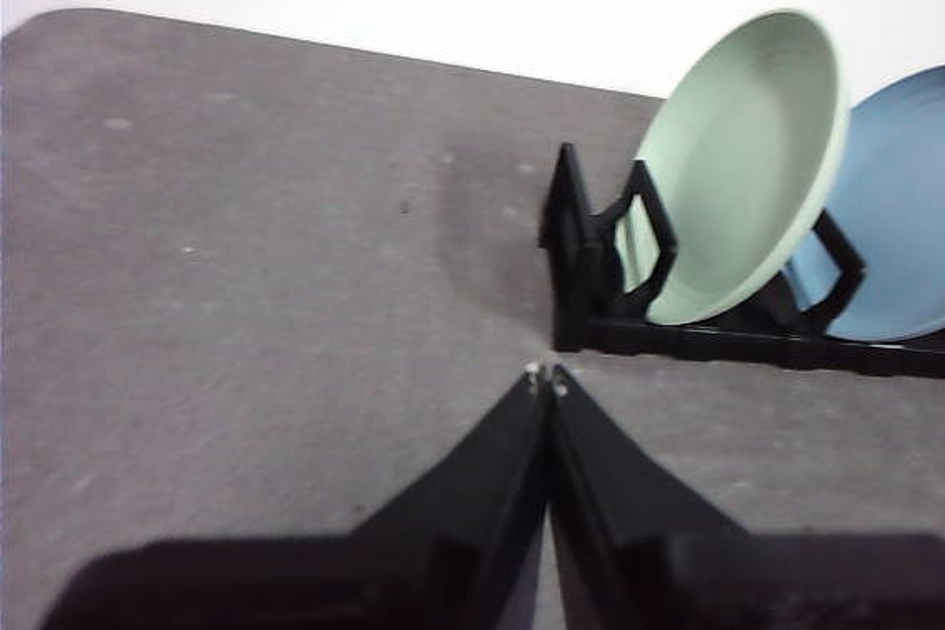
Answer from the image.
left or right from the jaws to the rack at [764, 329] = Right.
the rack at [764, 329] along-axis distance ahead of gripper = 310 millimeters.
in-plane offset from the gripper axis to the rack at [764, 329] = 137 millimeters to the right, 148 millimeters down.
